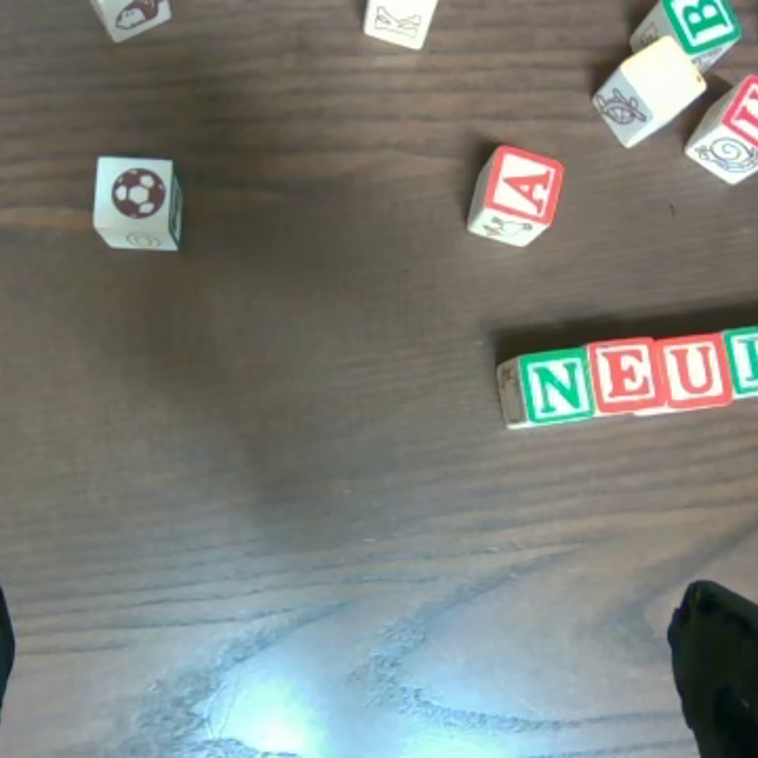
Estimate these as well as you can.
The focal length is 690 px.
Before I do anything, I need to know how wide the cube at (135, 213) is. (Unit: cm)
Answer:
roughly 3.3 centimetres
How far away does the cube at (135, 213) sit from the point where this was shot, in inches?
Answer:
roughly 10.7 inches
